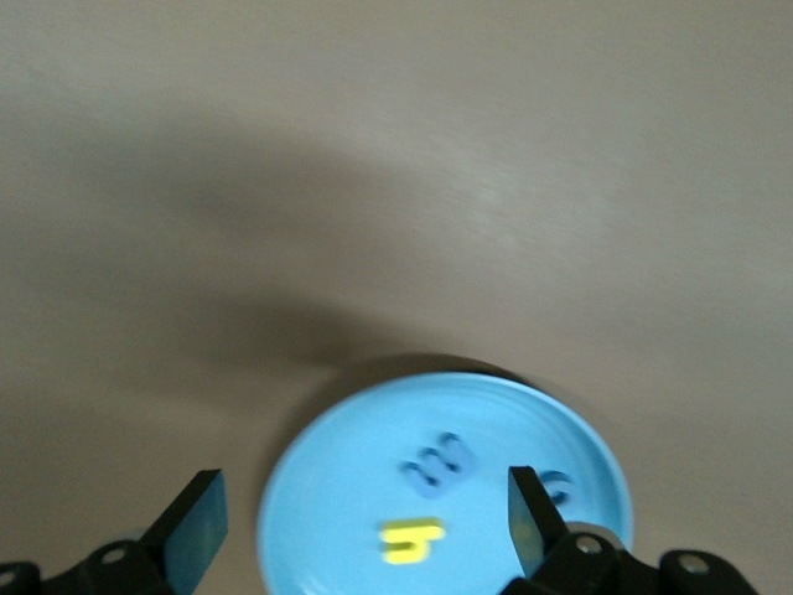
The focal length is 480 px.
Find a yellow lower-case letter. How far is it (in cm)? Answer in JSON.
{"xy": [409, 542], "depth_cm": 26.9}
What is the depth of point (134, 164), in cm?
22.9
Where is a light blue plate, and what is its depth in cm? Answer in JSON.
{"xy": [333, 497], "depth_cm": 26.3}
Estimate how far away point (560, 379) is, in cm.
26.1
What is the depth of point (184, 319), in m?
0.25
